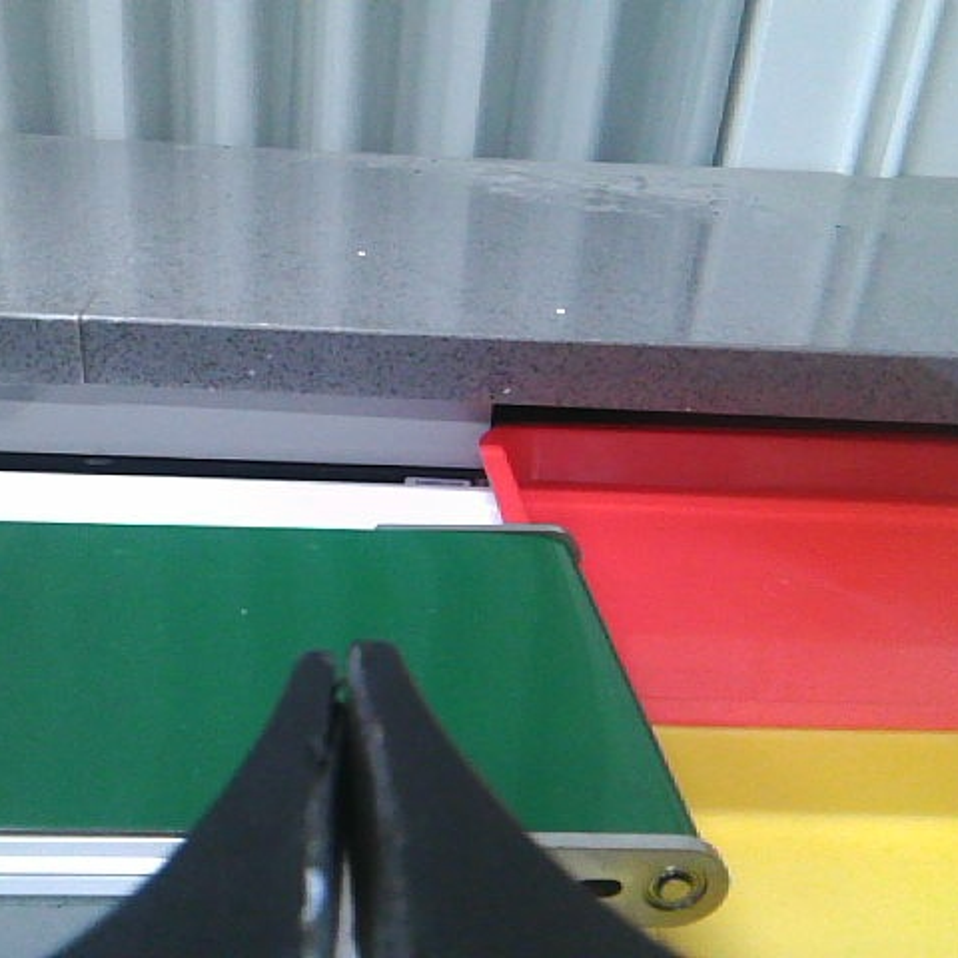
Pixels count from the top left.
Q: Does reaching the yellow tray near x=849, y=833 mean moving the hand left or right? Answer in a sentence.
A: Relative to the gripper, the yellow tray near x=849, y=833 is on the right.
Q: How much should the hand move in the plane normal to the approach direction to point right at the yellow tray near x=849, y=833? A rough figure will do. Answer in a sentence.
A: The sideways and vertical offset from the gripper's axis to the yellow tray near x=849, y=833 is 17 centimetres right and 17 centimetres down.
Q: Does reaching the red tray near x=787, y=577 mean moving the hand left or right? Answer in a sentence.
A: Relative to the gripper, the red tray near x=787, y=577 is on the right.
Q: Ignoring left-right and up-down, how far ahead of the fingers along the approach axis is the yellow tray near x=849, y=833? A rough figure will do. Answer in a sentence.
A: Ignoring sideways offset, the yellow tray near x=849, y=833 is ahead of the fingertips along the approach axis by 18 centimetres.
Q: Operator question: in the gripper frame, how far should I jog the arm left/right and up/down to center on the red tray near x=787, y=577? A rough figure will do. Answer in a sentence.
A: The sideways and vertical offset from the gripper's axis to the red tray near x=787, y=577 is 22 centimetres right and 16 centimetres down.
